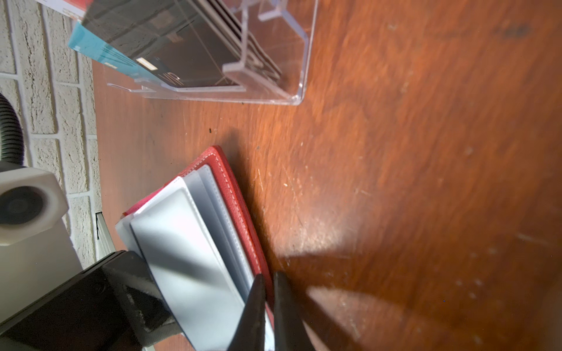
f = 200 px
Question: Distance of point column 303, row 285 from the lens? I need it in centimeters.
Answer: Roughly 8.7 centimeters from the viewpoint.

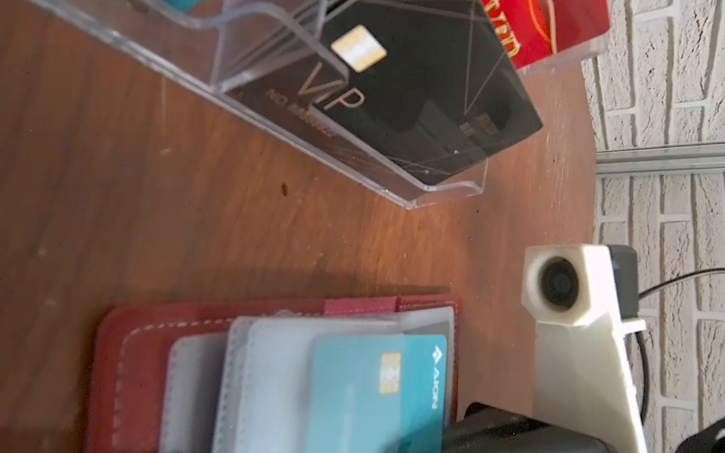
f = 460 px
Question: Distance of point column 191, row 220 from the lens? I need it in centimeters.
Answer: Roughly 10.6 centimeters from the viewpoint.

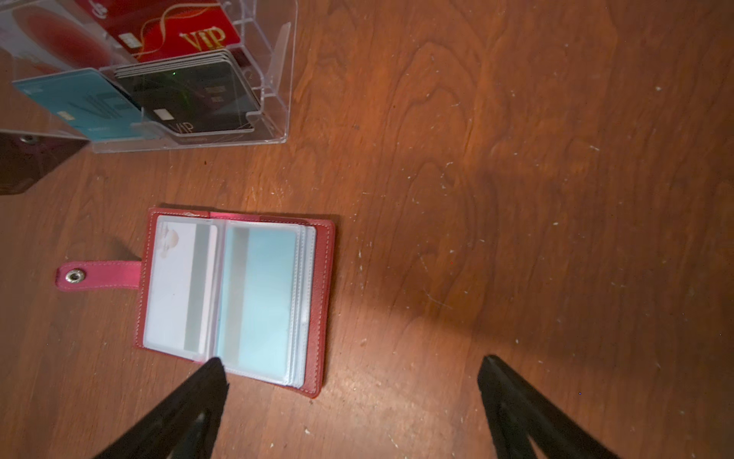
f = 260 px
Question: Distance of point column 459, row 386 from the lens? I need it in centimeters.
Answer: Roughly 14.6 centimeters from the viewpoint.

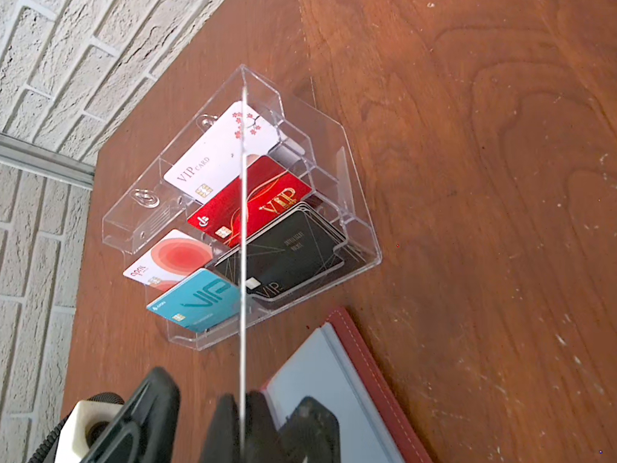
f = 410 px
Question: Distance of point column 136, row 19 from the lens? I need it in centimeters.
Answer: Roughly 50.5 centimeters from the viewpoint.

